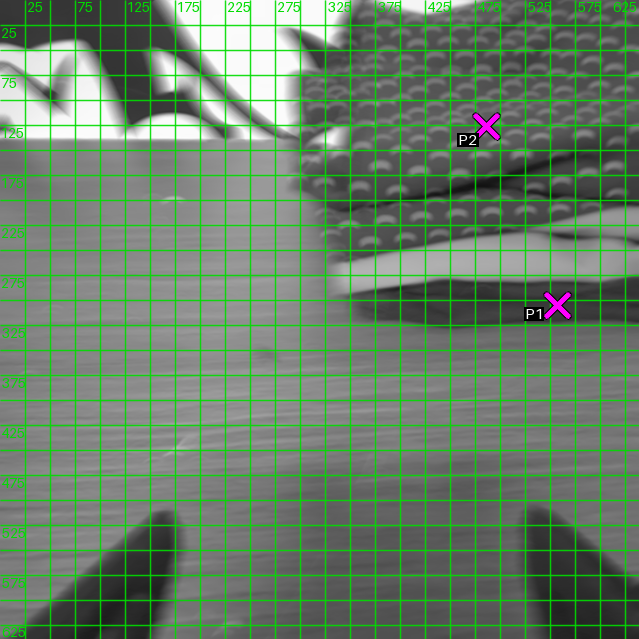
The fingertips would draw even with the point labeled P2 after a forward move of 13.5 centimeters.
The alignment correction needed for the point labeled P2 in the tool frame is 6.7 centimeters right and 8.9 centimeters up.
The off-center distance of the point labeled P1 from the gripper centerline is 12.2 centimeters right.
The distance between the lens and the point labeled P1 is 21.0 centimeters.
